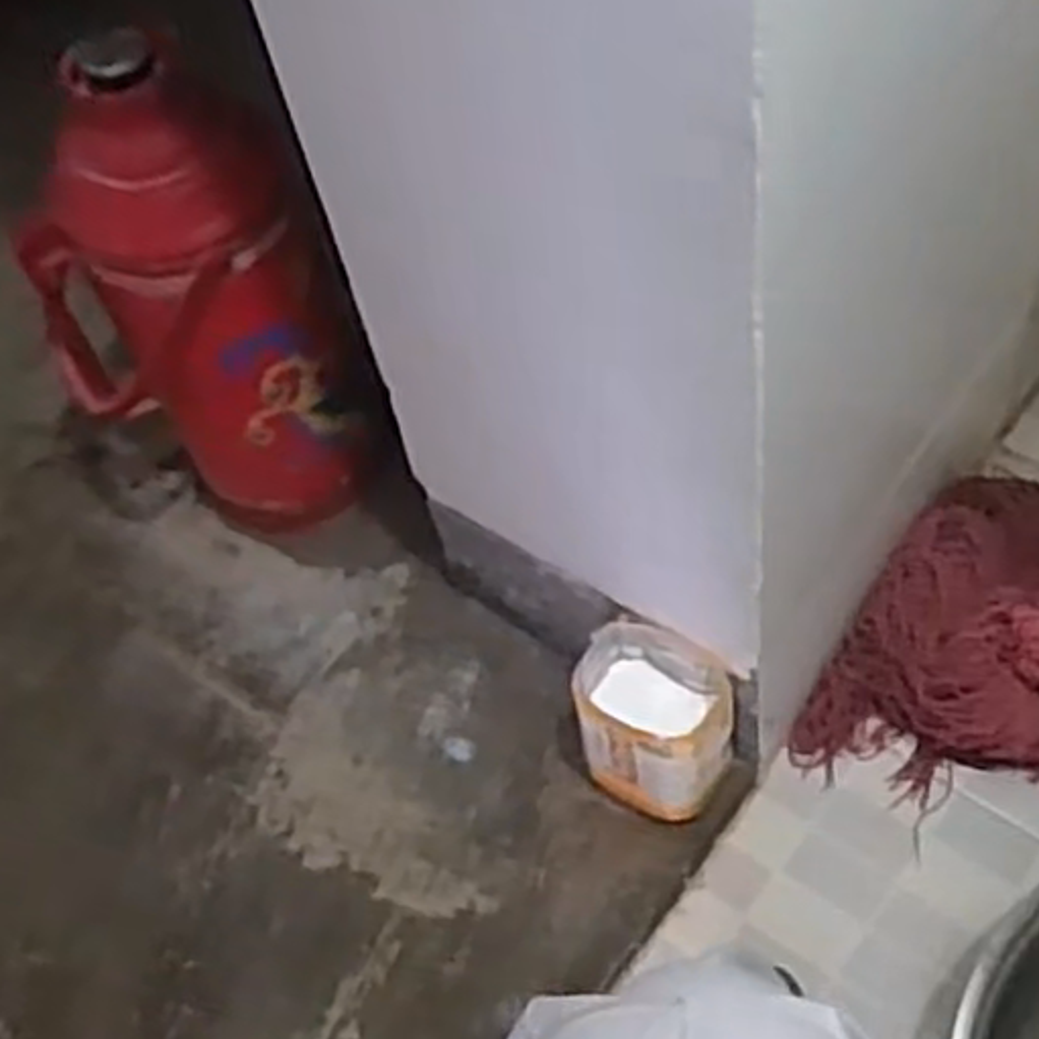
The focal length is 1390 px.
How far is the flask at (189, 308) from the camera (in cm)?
98.7
